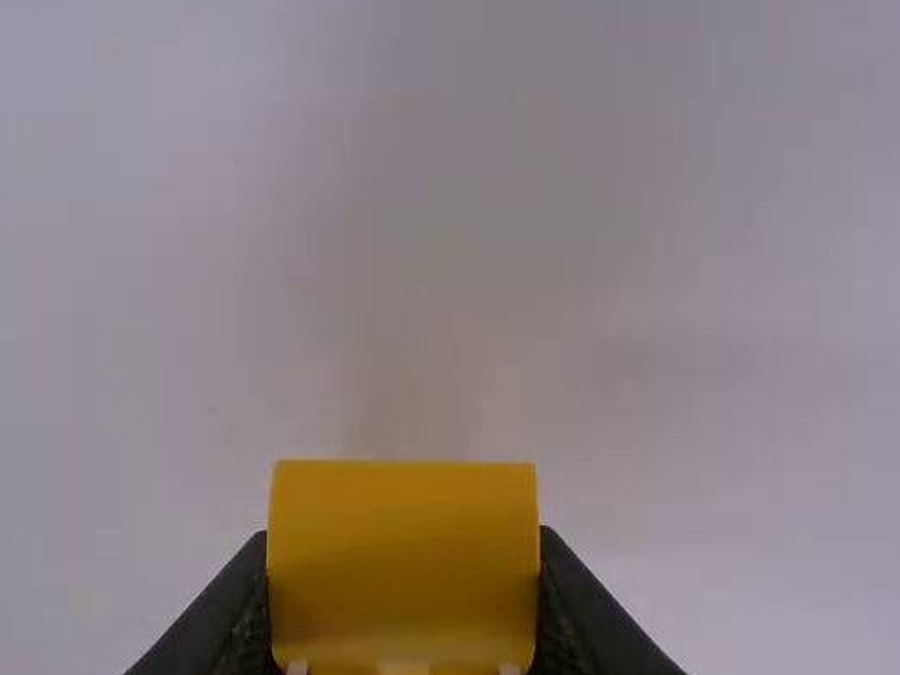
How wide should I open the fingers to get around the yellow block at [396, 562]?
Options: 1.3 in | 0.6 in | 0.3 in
1.3 in
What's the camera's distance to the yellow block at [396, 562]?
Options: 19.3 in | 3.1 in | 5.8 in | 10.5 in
3.1 in
